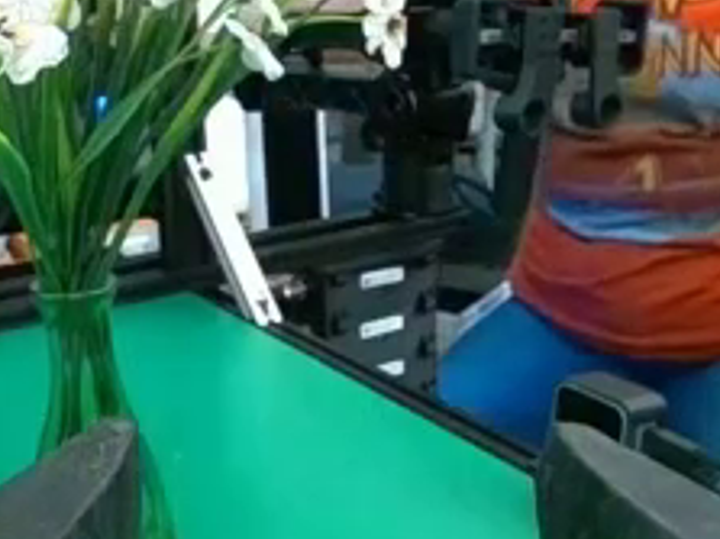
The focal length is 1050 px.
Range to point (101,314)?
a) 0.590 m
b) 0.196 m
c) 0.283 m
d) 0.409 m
d) 0.409 m
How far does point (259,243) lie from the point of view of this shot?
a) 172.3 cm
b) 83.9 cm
b) 83.9 cm
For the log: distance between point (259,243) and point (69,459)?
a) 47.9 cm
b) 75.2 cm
b) 75.2 cm
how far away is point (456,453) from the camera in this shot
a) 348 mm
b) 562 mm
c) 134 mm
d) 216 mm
b) 562 mm
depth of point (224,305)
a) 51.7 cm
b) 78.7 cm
b) 78.7 cm
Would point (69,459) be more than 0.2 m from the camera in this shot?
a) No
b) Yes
a) No
